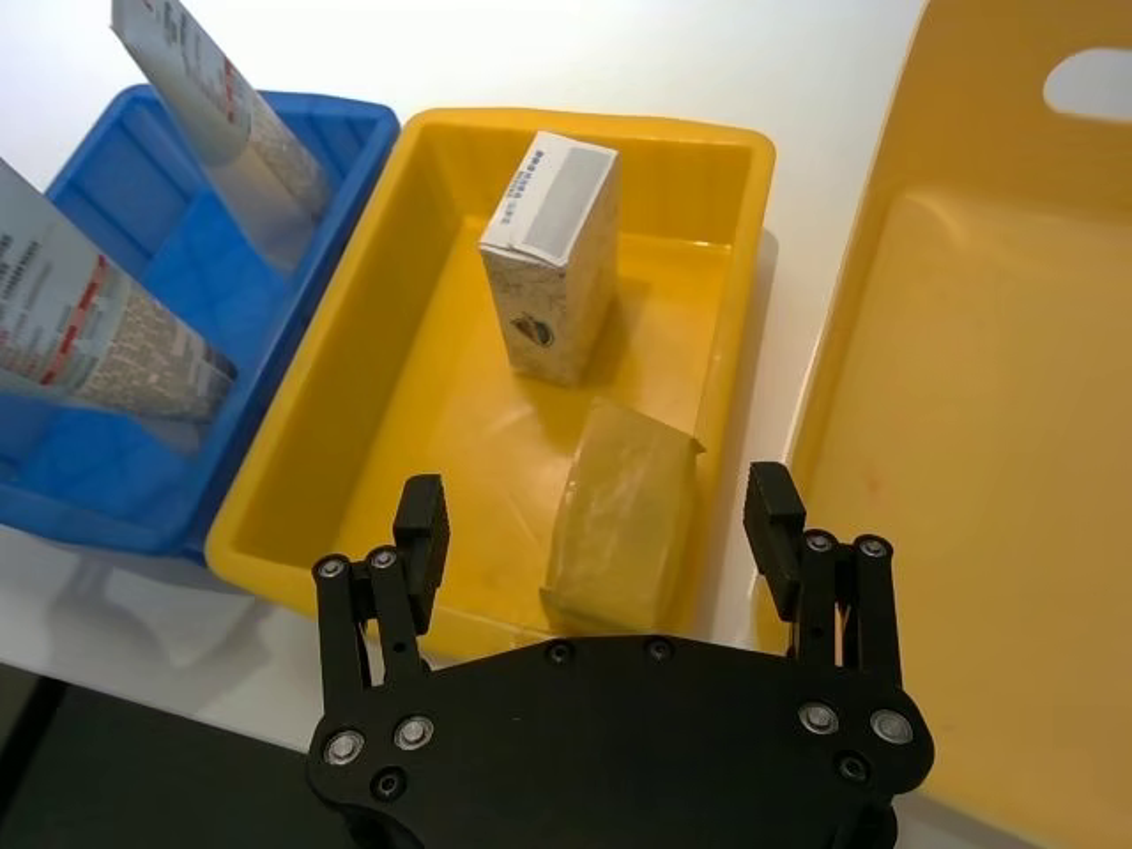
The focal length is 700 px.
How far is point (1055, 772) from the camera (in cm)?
26.1
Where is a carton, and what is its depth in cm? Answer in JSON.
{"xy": [550, 266], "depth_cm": 25.7}
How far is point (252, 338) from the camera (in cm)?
38.6
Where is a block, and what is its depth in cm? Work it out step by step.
Position in the image: (621, 513)
Edge pixels: (557, 508), (685, 546)
Size in pixels = √((685 - 557)² + (546 - 508)²) = 134 px
Physical size ≈ 3.9 cm
Depth = focal length · physical size / size in pixels = 700 · 3.9 / 134 = 20.4 cm
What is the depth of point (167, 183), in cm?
41.8
